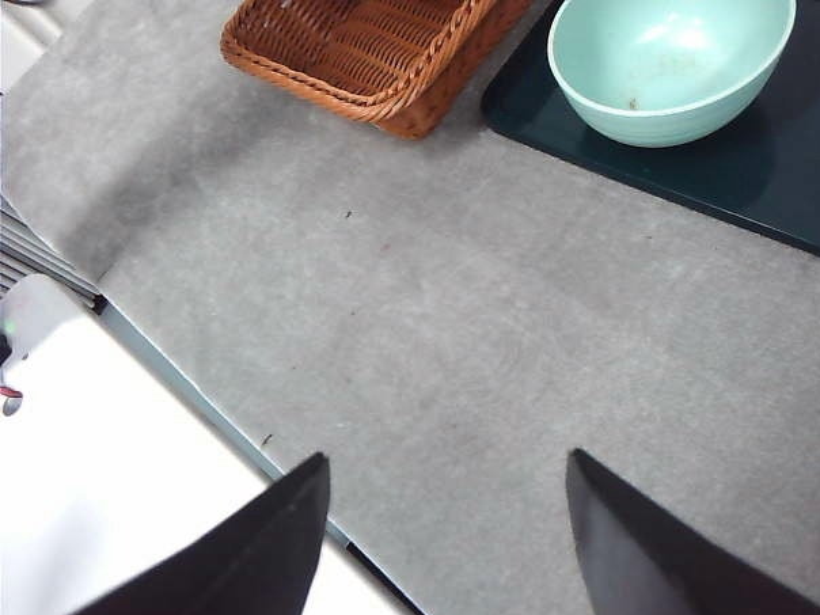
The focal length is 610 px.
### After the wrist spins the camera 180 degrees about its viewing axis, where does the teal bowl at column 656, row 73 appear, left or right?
left

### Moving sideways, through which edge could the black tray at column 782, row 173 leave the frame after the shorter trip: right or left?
right

